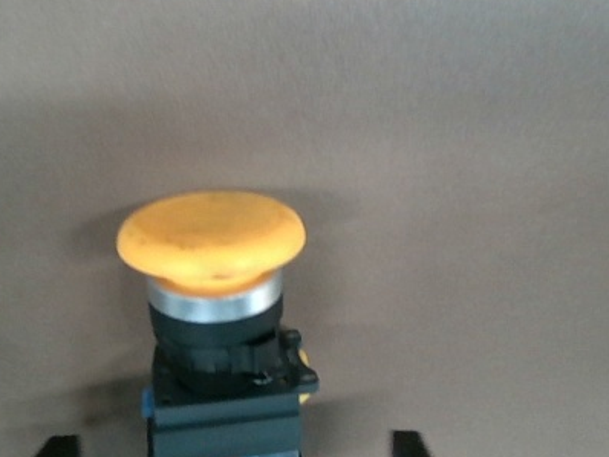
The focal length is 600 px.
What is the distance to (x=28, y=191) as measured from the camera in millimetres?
131

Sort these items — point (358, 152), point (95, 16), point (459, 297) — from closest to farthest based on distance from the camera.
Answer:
point (95, 16), point (358, 152), point (459, 297)

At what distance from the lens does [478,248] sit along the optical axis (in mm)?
163

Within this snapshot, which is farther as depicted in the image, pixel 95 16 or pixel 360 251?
pixel 360 251

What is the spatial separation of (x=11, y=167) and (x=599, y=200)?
152mm

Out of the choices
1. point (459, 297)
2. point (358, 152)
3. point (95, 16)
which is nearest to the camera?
point (95, 16)

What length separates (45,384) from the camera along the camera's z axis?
14.6cm

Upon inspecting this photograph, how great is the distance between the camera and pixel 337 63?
0.454 feet

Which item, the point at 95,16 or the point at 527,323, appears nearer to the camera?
the point at 95,16

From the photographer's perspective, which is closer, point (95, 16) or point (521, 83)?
point (95, 16)

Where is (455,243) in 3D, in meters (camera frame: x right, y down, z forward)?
(0.040, 0.004, 0.161)

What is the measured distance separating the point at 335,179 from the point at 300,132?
0.01 meters

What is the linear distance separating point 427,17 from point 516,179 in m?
0.05

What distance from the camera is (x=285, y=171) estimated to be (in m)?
0.14

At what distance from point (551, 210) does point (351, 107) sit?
0.07 meters

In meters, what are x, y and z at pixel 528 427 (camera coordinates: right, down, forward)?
(0.070, 0.062, 0.188)

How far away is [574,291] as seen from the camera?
17.6cm

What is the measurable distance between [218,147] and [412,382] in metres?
0.09

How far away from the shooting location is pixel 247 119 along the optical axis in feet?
0.45

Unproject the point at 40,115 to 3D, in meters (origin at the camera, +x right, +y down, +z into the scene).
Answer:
(-0.058, -0.025, 0.126)

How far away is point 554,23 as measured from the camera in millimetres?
148

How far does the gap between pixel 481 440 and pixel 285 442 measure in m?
0.08

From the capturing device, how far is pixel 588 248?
6.78 inches
